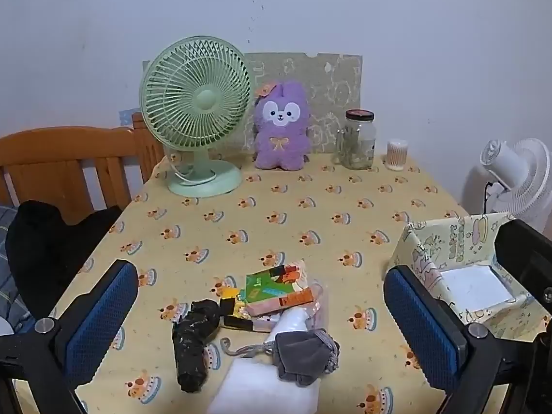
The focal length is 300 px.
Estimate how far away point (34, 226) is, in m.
0.679
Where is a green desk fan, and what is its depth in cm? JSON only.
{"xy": [195, 87], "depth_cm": 49.6}
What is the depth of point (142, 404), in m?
0.216
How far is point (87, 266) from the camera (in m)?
0.410
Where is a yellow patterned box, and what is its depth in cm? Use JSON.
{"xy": [450, 255], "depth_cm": 33.9}
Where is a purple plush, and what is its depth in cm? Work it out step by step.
Location: (281, 115)
Endpoints: (281, 83), (283, 169)
Apparent span = sqrt((283 - 281)^2 + (169 - 83)^2) = 86 px
Physical span: about 22.2 cm
Depth = focal length * physical span / apparent span = 300 * 22.2 / 86 = 77.4 cm
